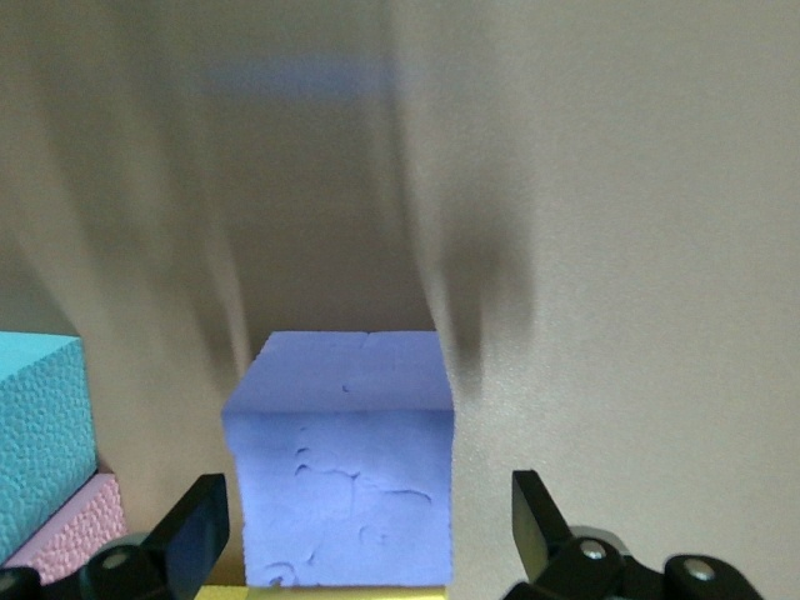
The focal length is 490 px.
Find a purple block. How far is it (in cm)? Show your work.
Position in the image: (338, 419)
Edge pixels: (235, 458), (450, 458)
Size in pixels = 450 - 235 = 215 px
True size: about 5.8 cm
Distance from the camera = focal length * true size / size in pixels = 490 * 5.8 / 215 = 13.2 cm
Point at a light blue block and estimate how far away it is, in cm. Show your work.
Position in the image: (48, 459)
Edge pixels: (48, 335), (48, 518)
Size in pixels = 518 - 335 = 183 px
True size: about 6.6 cm
Distance from the camera = focal length * true size / size in pixels = 490 * 6.6 / 183 = 17.7 cm
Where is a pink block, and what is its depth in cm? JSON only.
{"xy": [90, 519], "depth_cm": 18.8}
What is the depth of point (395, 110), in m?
0.16
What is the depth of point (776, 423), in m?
0.19
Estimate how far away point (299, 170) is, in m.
0.17
